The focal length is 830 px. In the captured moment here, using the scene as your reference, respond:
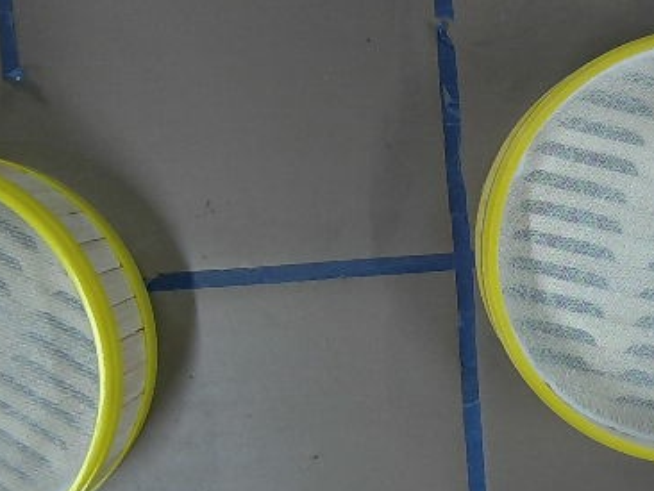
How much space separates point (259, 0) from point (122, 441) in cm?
25.5

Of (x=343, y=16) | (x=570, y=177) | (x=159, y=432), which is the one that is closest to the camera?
(x=570, y=177)

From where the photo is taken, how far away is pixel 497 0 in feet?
1.502

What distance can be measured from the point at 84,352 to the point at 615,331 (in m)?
0.292

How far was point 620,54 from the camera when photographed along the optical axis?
41.9cm

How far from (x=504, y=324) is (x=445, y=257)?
5.9 centimetres

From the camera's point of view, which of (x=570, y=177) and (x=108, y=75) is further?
(x=108, y=75)

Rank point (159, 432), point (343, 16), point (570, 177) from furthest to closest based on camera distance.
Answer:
point (159, 432) → point (343, 16) → point (570, 177)

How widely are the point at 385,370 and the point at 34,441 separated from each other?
0.644 ft

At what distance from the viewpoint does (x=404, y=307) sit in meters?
0.477

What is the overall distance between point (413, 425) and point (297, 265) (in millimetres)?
116

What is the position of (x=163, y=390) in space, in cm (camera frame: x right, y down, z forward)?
(-9.5, 8.5, 49.7)

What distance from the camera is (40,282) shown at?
0.467 meters

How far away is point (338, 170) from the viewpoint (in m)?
0.475

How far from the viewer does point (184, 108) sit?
0.483 m

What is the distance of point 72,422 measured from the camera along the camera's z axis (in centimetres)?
47.2

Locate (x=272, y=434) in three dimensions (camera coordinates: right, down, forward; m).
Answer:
(-0.032, 0.112, 0.491)

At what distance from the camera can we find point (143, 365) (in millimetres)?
472

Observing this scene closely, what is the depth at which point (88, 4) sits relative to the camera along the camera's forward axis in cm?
48.6

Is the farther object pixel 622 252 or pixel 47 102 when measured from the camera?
pixel 47 102

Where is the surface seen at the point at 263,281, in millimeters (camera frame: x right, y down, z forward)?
(-36, 21, 485)

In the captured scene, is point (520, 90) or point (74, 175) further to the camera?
point (74, 175)

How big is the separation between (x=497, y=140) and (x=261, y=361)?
0.614 feet
